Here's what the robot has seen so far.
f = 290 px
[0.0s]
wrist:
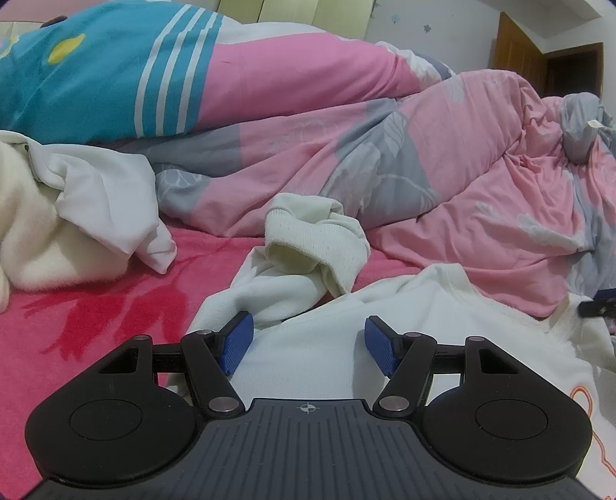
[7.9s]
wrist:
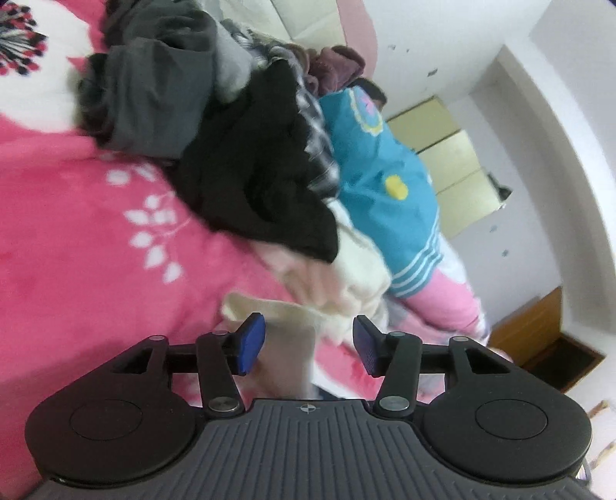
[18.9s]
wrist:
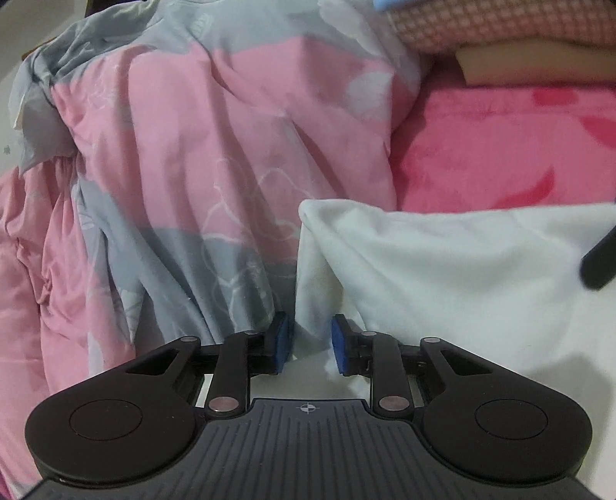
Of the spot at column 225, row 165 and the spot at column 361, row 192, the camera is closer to the spot at column 225, row 165.
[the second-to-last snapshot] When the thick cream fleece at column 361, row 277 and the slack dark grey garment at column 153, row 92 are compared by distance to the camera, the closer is the slack dark grey garment.
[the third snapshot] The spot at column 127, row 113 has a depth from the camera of 0.17 m.
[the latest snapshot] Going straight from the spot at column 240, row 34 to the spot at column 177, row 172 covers 0.16 m.
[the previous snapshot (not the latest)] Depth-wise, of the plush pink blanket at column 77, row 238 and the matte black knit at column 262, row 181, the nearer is the plush pink blanket.
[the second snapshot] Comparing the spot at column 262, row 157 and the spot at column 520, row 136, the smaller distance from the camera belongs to the spot at column 262, row 157.
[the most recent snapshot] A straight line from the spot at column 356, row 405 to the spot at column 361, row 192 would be 0.16 m long.
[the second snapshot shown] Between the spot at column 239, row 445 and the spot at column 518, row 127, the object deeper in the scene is the spot at column 518, row 127.
